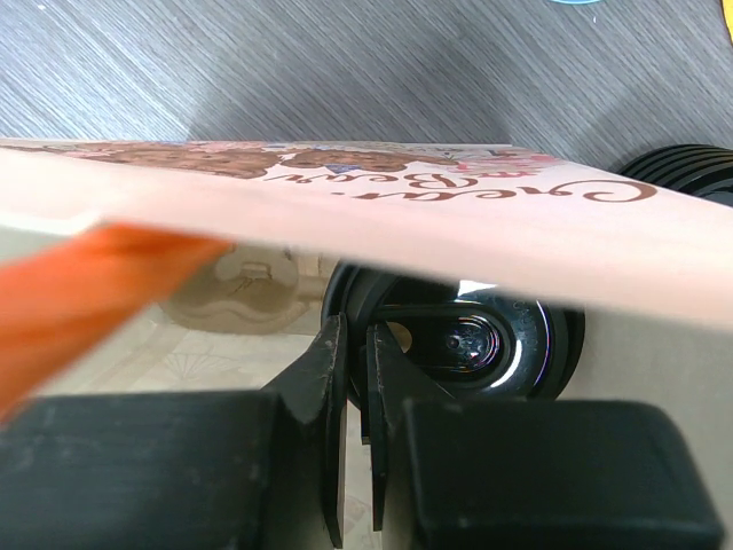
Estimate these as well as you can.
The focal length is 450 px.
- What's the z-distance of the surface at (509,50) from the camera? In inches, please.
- 10.0 in
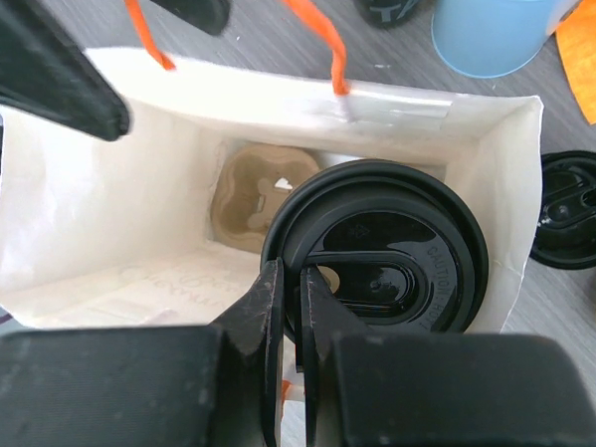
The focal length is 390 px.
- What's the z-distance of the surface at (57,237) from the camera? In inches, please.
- 8.3 in
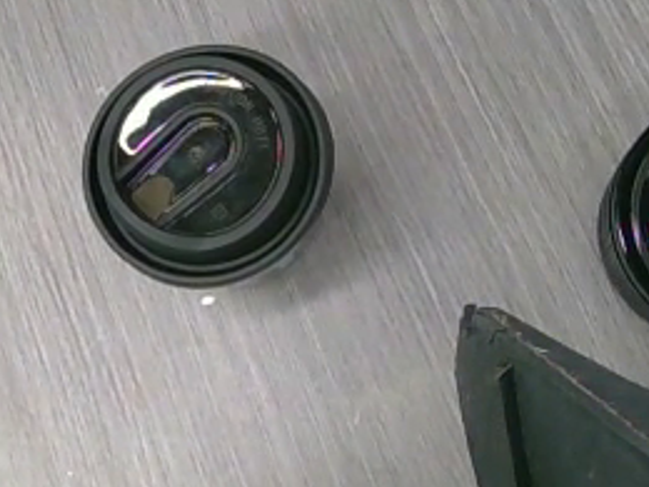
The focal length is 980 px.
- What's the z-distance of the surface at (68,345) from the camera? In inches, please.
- 17.1 in
